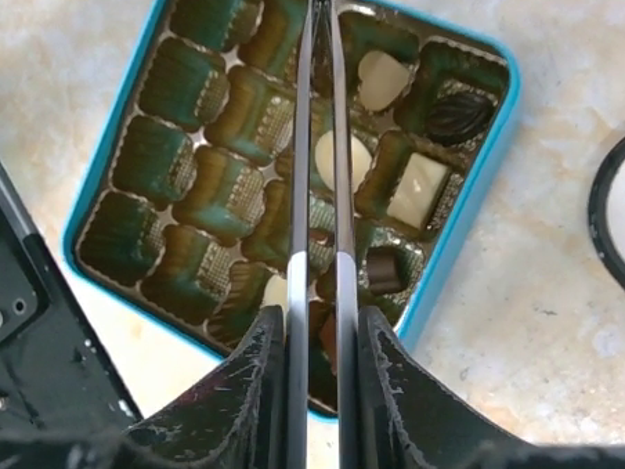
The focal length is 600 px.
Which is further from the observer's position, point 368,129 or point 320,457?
point 320,457

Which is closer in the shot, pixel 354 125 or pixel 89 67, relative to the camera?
pixel 354 125

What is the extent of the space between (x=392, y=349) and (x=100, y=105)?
0.324m

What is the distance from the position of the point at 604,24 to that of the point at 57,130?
0.327 meters

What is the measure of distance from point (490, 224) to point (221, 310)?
144 mm

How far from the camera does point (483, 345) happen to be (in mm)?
300

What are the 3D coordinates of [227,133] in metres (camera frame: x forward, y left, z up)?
(0.321, 0.045, 0.054)

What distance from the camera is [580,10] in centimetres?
28.8

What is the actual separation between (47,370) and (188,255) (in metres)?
0.140

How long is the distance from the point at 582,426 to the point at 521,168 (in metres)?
0.130

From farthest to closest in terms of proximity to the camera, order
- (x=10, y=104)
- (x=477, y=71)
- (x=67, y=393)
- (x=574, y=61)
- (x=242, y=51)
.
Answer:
(x=10, y=104) → (x=67, y=393) → (x=242, y=51) → (x=574, y=61) → (x=477, y=71)

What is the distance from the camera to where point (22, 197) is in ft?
1.315

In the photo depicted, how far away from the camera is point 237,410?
0.085 meters

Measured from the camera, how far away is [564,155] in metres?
0.289

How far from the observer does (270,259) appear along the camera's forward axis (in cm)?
32.0

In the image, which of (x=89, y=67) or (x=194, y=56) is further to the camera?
(x=89, y=67)

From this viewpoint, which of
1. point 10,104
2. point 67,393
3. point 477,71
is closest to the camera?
point 477,71

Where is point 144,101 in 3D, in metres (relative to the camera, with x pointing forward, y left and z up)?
(0.312, 0.086, 0.068)

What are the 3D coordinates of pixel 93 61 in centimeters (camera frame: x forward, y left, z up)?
(38.4, 13.8, 10.9)

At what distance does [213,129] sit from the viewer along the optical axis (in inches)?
12.56

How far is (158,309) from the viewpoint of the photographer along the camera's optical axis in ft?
1.001

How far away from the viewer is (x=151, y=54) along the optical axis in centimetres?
30.8

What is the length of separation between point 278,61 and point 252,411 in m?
0.260
